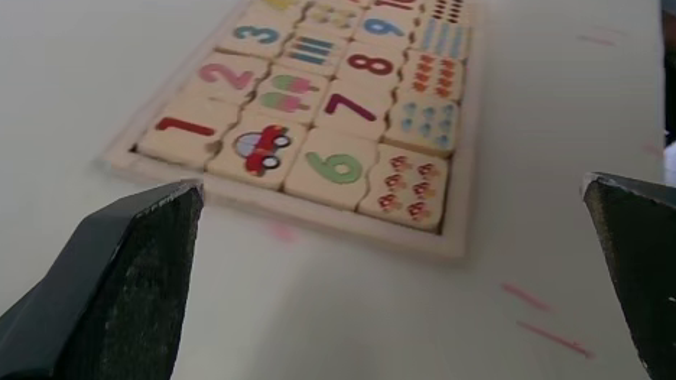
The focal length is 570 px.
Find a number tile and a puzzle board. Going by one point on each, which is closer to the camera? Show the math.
Number tile: at (334, 162), depth: about 20.8 cm
Puzzle board: at (324, 111), depth: about 23.0 cm
Compare the depths: 20.8 < 23.0
Closer: number tile
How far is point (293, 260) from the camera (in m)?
0.18
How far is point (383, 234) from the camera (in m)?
0.19
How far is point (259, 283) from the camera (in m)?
0.17
